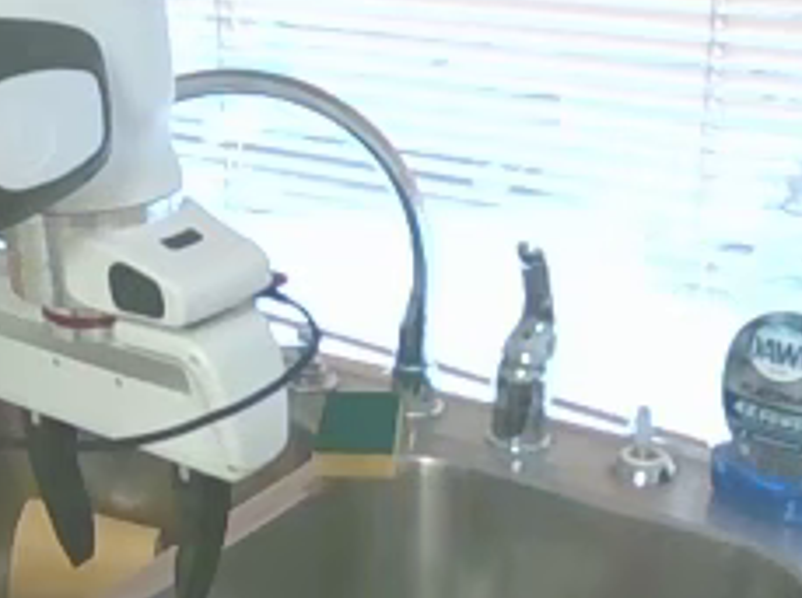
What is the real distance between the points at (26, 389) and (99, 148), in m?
0.187
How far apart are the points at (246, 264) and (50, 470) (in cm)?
18.8
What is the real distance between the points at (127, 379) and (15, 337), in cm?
8.5
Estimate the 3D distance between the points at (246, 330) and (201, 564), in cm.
14.0
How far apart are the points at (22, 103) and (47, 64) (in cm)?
1.9
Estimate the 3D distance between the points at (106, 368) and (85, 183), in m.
0.124
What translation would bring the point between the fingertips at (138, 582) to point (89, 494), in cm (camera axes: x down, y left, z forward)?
-4.8, 2.9, 0.9
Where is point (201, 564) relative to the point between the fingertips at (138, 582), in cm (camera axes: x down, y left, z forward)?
-1.4, -4.0, -4.4
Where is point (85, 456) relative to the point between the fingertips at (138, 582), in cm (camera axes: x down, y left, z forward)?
-6.9, 2.9, -0.1
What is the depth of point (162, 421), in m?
0.653
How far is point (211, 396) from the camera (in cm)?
61.6
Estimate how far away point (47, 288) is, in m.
0.630
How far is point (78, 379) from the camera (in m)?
0.682
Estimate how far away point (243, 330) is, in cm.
62.8
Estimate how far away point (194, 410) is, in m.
0.635
